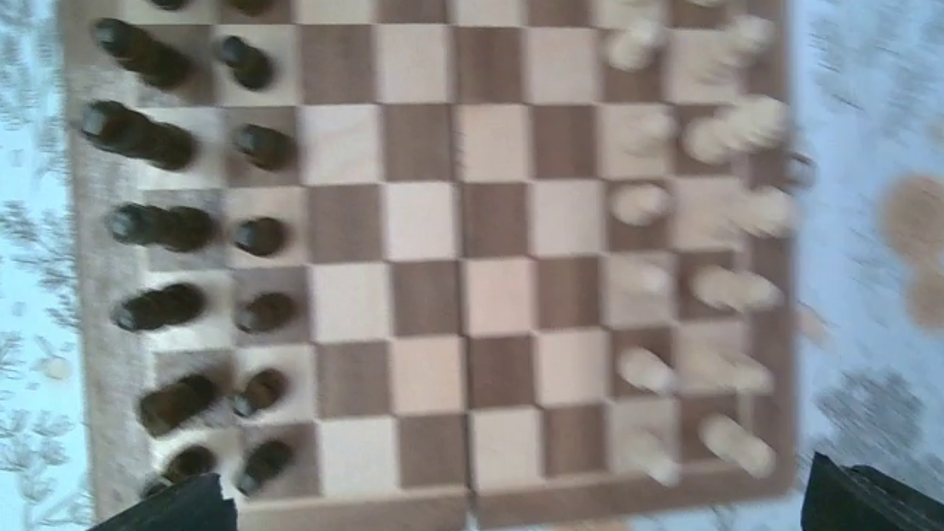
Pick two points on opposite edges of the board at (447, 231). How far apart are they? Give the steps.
Real size ≈ 24.3 cm
Edges: (79, 243), (698, 224)
Size in pixels = √((698 - 79)² + (243 - 224)²) = 619 px
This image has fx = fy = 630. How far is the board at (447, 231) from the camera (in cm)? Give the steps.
Depth = focal length · real size / size in pixels = 630 · 24.3 / 619 = 24.7 cm
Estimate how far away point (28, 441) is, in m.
0.254
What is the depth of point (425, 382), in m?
0.250
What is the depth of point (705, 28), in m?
0.260
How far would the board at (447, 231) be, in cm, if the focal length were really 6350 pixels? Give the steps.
Depth = focal length · real size / size in pixels = 6350 · 24.3 / 619 = 249.3 cm
